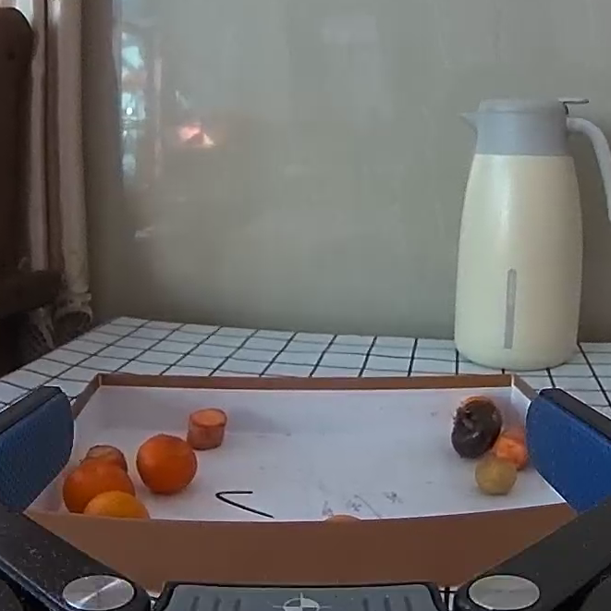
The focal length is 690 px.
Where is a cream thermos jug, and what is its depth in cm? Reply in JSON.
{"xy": [520, 250], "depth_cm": 66.0}
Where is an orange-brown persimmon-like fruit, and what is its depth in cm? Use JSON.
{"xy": [165, 462], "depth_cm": 41.7}
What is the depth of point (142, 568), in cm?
31.0
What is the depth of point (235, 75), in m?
0.861
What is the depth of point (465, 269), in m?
0.704
